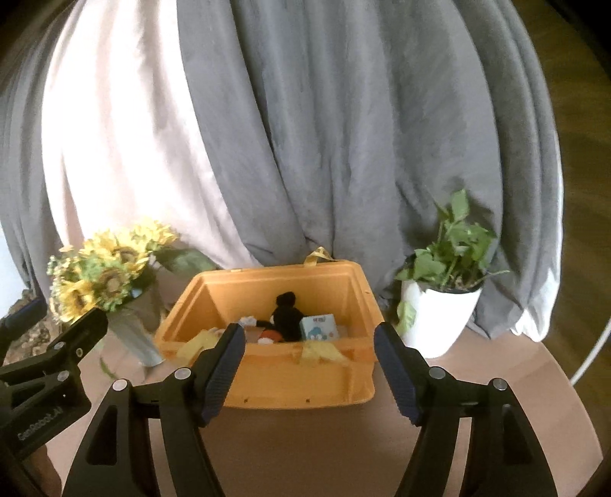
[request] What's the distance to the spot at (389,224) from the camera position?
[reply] It's about 37.7 cm away.
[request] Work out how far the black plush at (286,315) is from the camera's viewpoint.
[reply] Around 35.9 cm.
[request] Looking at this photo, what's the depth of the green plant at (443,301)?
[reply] Estimated at 28.1 cm.
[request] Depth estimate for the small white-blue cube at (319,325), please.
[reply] Around 34.1 cm.
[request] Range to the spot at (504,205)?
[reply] 29.4 cm.
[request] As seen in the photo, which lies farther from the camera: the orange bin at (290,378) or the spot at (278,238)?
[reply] Probably the spot at (278,238).
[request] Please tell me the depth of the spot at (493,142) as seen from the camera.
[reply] About 24.7 cm.
